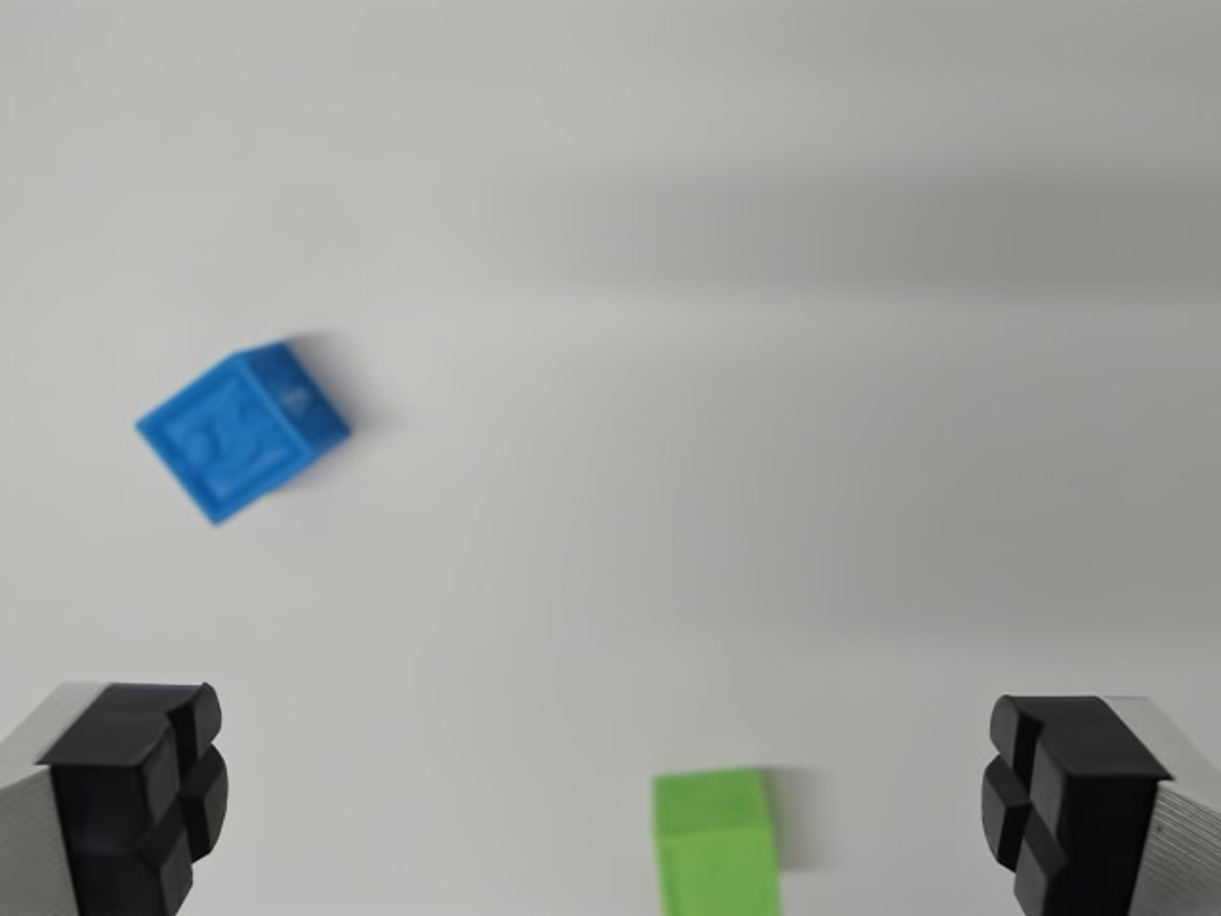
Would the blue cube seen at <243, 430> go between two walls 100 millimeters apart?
Yes.
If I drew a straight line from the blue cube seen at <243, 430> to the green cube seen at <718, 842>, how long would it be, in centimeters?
27.6 centimeters.
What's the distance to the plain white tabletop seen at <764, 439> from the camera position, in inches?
17.7 inches.
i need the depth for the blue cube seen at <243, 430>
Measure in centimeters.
40.8 centimeters.
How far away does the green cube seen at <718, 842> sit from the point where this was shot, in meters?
0.438 meters.
